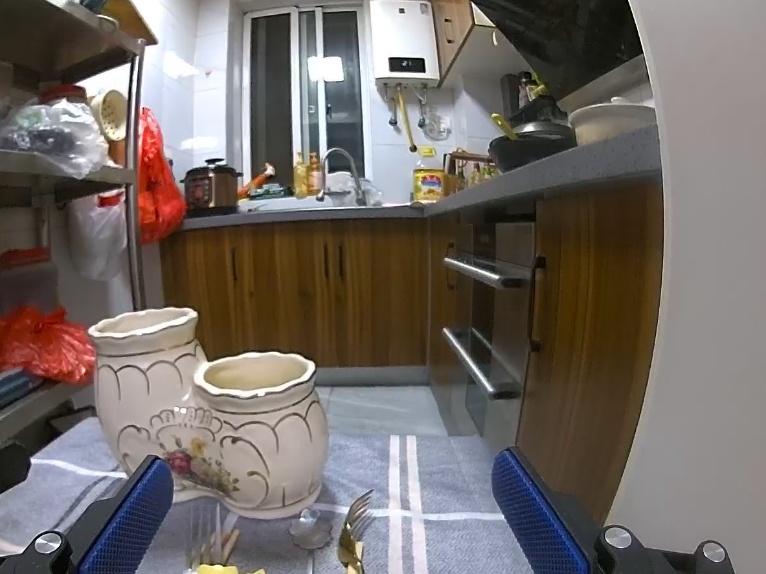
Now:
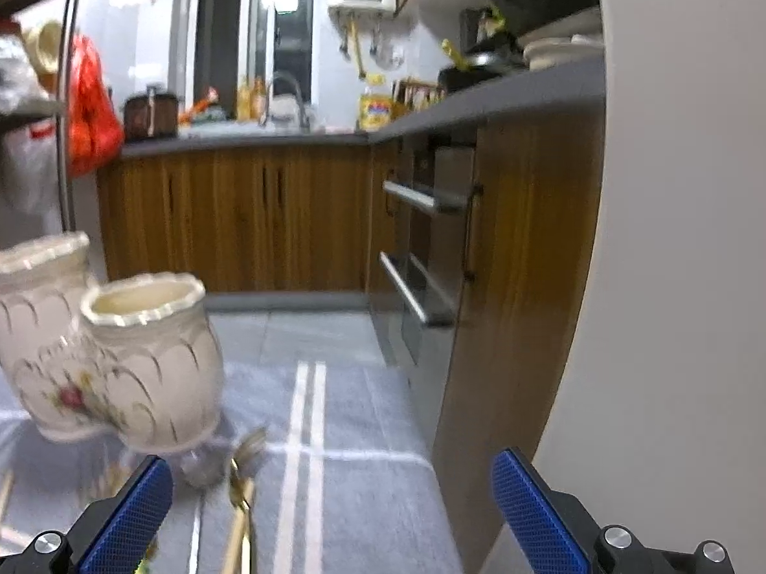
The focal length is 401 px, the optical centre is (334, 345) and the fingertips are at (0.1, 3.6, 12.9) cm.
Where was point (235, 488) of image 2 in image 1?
[346, 550]
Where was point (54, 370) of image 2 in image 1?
[163, 436]
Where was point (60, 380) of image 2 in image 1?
[169, 445]
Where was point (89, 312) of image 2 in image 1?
[204, 383]
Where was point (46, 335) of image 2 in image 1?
[158, 402]
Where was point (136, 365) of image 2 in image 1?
[255, 435]
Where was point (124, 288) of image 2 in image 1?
[233, 361]
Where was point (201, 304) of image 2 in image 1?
[312, 380]
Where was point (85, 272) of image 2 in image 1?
[194, 345]
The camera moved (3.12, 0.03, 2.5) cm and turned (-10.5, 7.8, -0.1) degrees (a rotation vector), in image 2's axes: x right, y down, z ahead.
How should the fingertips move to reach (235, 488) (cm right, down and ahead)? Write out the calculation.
In image 1: (346, 550)
Lens distortion: too large to triangulate
Depth ≈ 21.3 cm
Right of the camera ≈ -5.6 cm
Down from the camera ≈ 8.2 cm
From the fingertips = (right, down, depth) - fingertips = (-5.6, 8.2, 21.3) - (0.1, 3.6, 12.9) = (-5.7, 4.6, 8.4) cm
Between the fingers? no
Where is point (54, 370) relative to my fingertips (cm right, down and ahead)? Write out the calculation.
In image 1: (163, 436)
Lens distortion: too large to triangulate
Depth ≈ 20.4 cm
Right of the camera ≈ -17.5 cm
Down from the camera ≈ 1.5 cm
From the fingertips = (right, down, depth) - fingertips = (-17.5, 1.5, 20.4) - (0.1, 3.6, 12.9) = (-17.6, -2.1, 7.5) cm
Between the fingers? no
